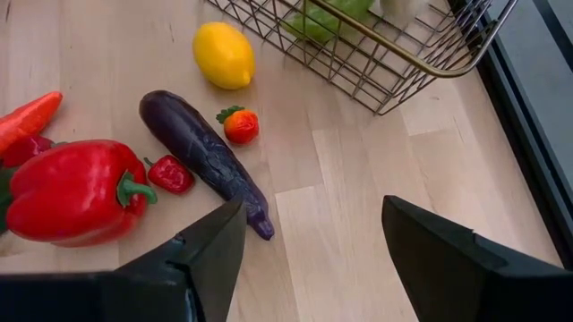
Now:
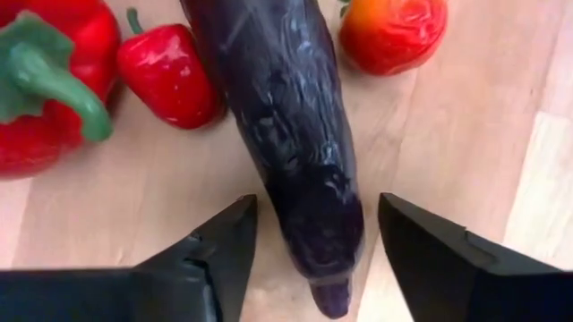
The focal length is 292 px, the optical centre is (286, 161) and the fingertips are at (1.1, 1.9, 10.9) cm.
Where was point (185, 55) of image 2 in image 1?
[173, 164]
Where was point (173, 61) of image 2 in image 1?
[170, 168]
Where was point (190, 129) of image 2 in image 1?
[182, 193]
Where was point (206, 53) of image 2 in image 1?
[181, 159]
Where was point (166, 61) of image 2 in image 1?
[167, 169]
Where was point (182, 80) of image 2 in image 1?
[175, 173]
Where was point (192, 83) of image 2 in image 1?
[179, 173]
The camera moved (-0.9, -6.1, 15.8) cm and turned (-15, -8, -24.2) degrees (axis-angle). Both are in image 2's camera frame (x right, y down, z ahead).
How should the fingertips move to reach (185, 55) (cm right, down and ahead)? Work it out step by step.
Same point in image 1: (173, 164)
Lens distortion: small
Corrected for the turn = (173, 164) rotated by (15, 8, 24.2) degrees = (237, 50)
Parallax in x = 237 - 185 = 52 px
Pixels from centre = 237 - 286 = -49 px
Depth = (focal length * move right - pixels from centre * move ahead) / parallax = (292 * (-0.9) - (-49) * 15.8) / 52 = (-262.8 - (-774.2)) / 52 = 511.4 / 52 = 9.8 cm
Right of the camera = (x - centre x) * depth / focal length = (185 - 286) * 9.8 / 292 = -3.4 cm
Down from the camera = (y - centre y) * depth / focal length = (55 - 161) * 9.8 / 292 = -3.6 cm
From the fingertips = (right, down, depth) - fingertips = (-3.4, -3.6, 9.8) - (1.1, 1.9, 10.9) = (-4.5, -5.5, -1.1) cm
Between the fingers? no
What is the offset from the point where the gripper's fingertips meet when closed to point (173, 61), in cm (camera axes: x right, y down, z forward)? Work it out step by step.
Same point in image 1: (170, 168)
Lens distortion: small
Corrected for the turn = (170, 168) rotated by (15, 8, 24.2) degrees = (233, 53)
Parallax in x = 233 - 173 = 60 px
Pixels from centre = 233 - 286 = -53 px
Depth = (focal length * move right - pixels from centre * move ahead) / parallax = (292 * (-0.9) - (-53) * 15.8) / 60 = (-262.8 - (-837.4)) / 60 = 574.6 / 60 = 9.6 cm
Right of the camera = (x - centre x) * depth / focal length = (173 - 286) * 9.6 / 292 = -3.7 cm
Down from the camera = (y - centre y) * depth / focal length = (61 - 161) * 9.6 / 292 = -3.3 cm
From the fingertips = (right, down, depth) - fingertips = (-3.7, -3.3, 9.6) - (1.1, 1.9, 10.9) = (-4.8, -5.2, -1.3) cm
Between the fingers? no
